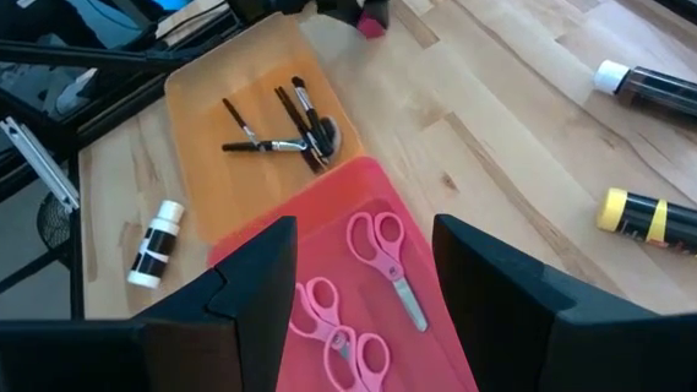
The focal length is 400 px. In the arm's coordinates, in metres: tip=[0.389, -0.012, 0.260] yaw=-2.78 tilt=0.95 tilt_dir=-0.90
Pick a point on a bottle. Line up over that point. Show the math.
Bottle: at (681, 102)
Spot straight below the gripper: (480, 345)
Gap right in the image: about 0.191 m
Gap up in the image: about 0.172 m
Image right, in the arm's axes = (cos(yaw), sin(yaw)) = (cos(-2.78), sin(-2.78)) = (-0.935, -0.354)
Image up, in the arm's axes = (-sin(yaw), cos(yaw)) = (0.354, -0.935)
Move = gap right * image right + gap up * image up = 0.191 * (-0.935, -0.354) + 0.172 * (0.354, -0.935) = (-0.118, -0.228) m
Target = tip + move = (0.389, -0.012) + (-0.118, -0.228) = (0.271, -0.240) m
Length of the move = sqrt((-0.118)^2 + (-0.228)^2) = 0.257 m
Lined up before moving (within 0.02 m)? 0.257 >= 0.02, so no
